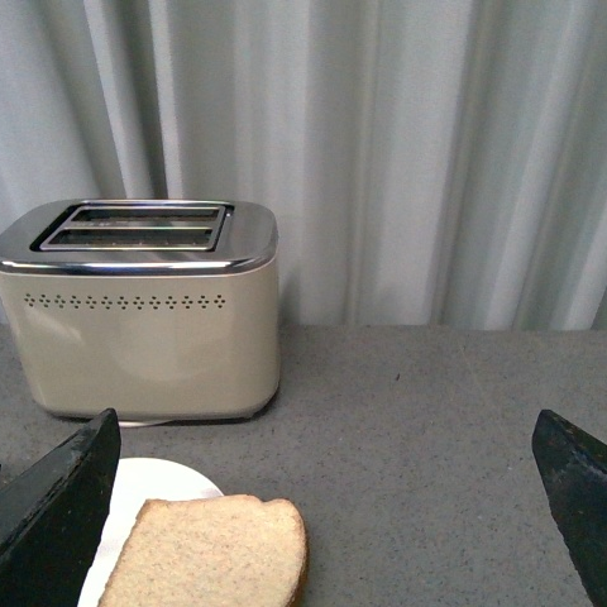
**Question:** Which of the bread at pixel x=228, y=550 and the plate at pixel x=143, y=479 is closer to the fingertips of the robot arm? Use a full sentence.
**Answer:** The jaws are nearer to one of the bread at pixel x=228, y=550 and the plate at pixel x=143, y=479, namely the bread.

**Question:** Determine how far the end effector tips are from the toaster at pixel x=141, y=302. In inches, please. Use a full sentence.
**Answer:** From the end effector fingertips to the toaster at pixel x=141, y=302 it is 13.4in.

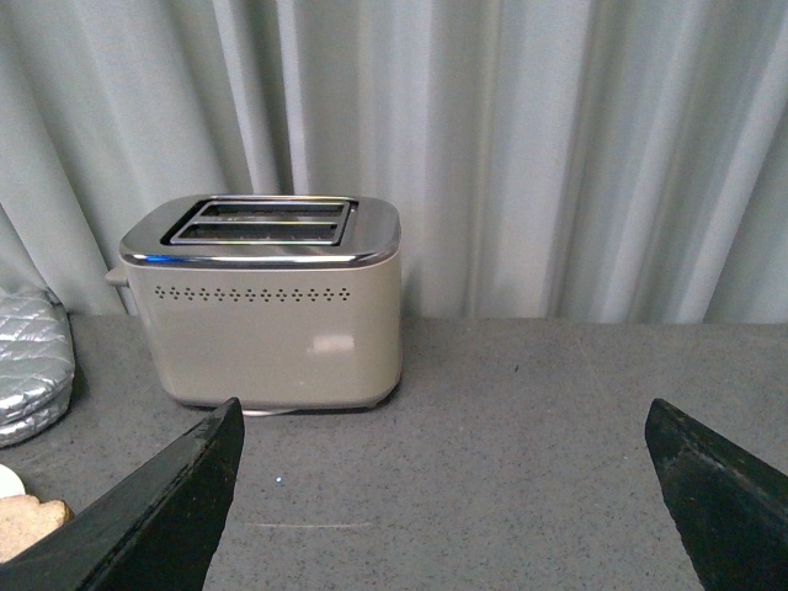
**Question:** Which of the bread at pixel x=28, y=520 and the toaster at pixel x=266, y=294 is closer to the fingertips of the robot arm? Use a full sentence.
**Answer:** The jaws are nearer to one of the bread at pixel x=28, y=520 and the toaster at pixel x=266, y=294, namely the toaster.

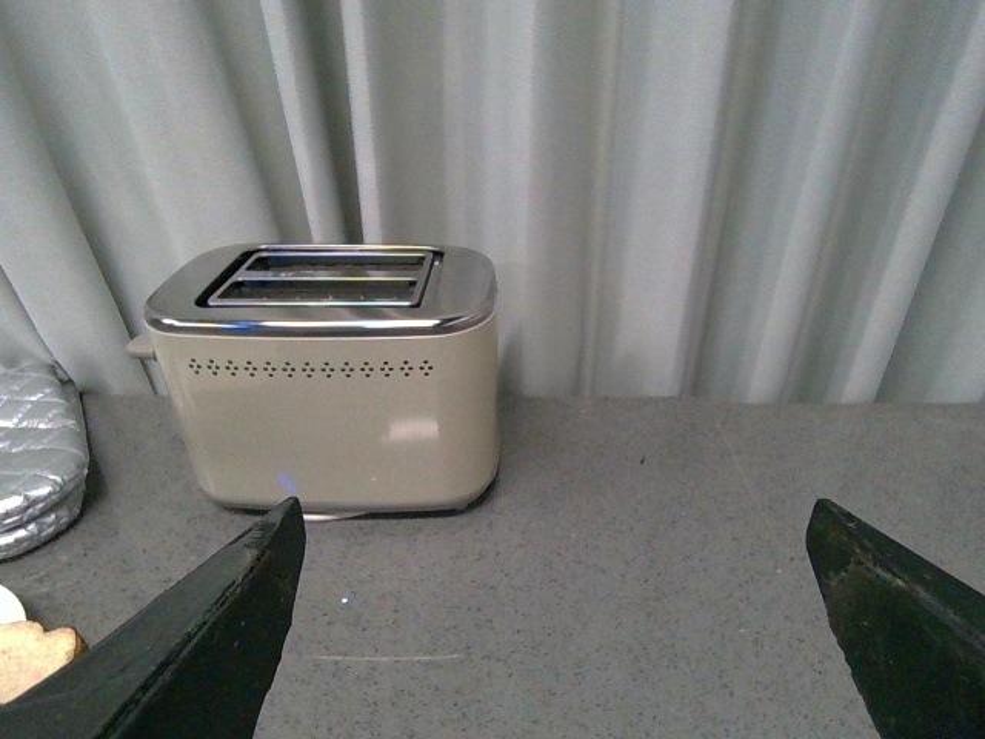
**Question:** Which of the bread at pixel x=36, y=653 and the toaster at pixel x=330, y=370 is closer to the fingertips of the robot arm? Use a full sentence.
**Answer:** The jaws are nearer to one of the bread at pixel x=36, y=653 and the toaster at pixel x=330, y=370, namely the toaster.

